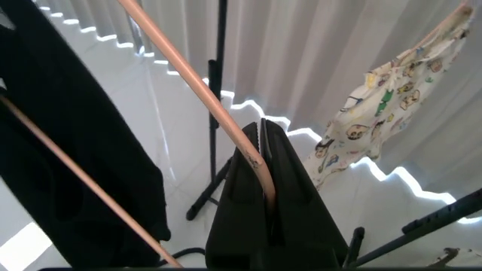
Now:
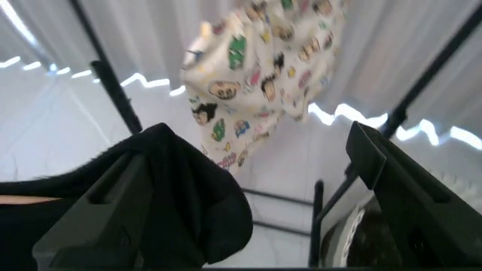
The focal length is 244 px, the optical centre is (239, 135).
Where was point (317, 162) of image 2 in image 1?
[363, 209]
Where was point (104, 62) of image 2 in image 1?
[218, 63]
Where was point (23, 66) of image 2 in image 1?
[117, 44]
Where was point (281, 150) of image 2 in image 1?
[329, 185]
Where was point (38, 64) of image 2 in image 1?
[131, 45]
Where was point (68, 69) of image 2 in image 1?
[152, 54]
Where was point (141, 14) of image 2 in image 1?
[240, 25]
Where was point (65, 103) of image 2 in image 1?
[145, 83]
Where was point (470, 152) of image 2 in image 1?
out of view
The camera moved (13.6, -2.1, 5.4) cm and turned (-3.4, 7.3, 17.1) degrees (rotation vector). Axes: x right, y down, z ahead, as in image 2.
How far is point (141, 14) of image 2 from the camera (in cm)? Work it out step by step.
In image 1: (240, 25)
Lens distortion: small
Corrected for the turn = (240, 25) rotated by (3.4, -7.3, -17.1) degrees = (173, 15)
Disparity in x = 173 − 141 = 32 px
Pixels from centre = 173 − 239 = -66 px
Depth = (focal length × move right − pixels from centre × move ahead) / disparity = (244 × 13.6 − (-66) × 5.4) / 32 = (3318.4 − (-356.4)) / 32 = 3674.8 / 32 = 114.8 cm
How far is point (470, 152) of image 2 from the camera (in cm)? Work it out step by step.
In image 1: out of view, so can't triangulate
Estimated depth ≈ 132.1 cm
